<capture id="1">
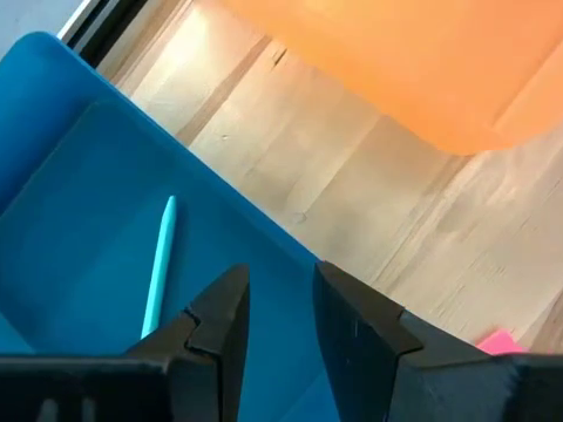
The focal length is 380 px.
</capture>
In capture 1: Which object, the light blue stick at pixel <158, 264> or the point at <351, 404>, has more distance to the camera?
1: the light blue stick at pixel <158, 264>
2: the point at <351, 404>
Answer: 1: the light blue stick at pixel <158, 264>
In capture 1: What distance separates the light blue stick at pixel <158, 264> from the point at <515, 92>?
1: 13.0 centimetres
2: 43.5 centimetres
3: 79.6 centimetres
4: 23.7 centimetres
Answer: 4: 23.7 centimetres
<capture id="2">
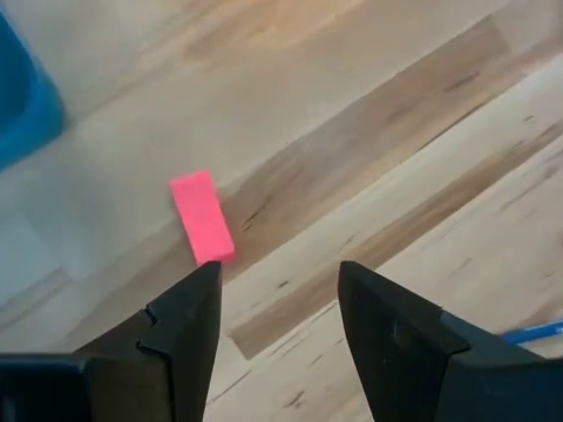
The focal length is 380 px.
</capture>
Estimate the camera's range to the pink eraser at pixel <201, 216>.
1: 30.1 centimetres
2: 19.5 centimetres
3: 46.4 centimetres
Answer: 2: 19.5 centimetres
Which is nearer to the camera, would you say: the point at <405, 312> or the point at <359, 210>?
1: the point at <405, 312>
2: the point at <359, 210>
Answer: 1: the point at <405, 312>
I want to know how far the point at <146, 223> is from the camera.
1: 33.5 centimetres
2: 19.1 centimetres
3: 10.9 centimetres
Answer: 2: 19.1 centimetres
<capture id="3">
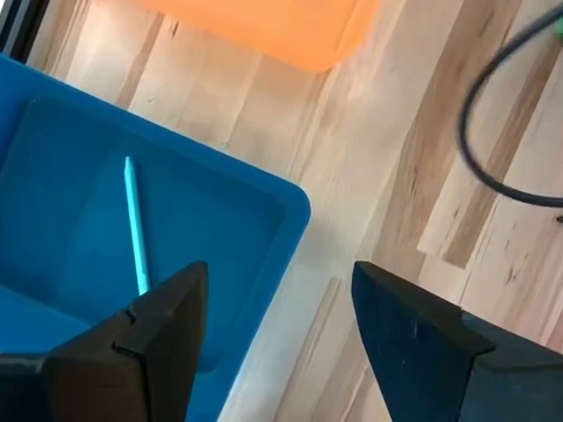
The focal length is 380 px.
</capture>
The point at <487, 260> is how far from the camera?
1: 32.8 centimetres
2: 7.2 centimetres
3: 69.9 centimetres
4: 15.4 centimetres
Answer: 1: 32.8 centimetres
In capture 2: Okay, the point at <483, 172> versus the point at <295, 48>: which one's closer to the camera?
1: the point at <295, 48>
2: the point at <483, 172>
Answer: 1: the point at <295, 48>
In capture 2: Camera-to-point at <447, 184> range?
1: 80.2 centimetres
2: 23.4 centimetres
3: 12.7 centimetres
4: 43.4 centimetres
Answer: 2: 23.4 centimetres
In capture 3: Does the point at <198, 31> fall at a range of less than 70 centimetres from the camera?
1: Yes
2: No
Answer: 1: Yes
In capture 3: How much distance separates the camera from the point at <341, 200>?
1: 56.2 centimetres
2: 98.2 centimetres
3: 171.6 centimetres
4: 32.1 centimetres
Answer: 4: 32.1 centimetres
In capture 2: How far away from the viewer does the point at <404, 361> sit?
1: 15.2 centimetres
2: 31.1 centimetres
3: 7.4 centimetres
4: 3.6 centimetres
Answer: 3: 7.4 centimetres
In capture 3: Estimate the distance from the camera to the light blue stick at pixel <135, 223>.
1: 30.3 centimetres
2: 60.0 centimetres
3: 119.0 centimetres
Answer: 1: 30.3 centimetres
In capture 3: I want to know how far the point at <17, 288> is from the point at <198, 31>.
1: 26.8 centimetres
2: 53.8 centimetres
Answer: 1: 26.8 centimetres
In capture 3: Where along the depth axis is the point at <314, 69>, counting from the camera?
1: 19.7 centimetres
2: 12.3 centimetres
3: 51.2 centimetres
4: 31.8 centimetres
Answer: 4: 31.8 centimetres
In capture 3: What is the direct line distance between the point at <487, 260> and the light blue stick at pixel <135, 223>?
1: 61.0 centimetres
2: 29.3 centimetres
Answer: 2: 29.3 centimetres
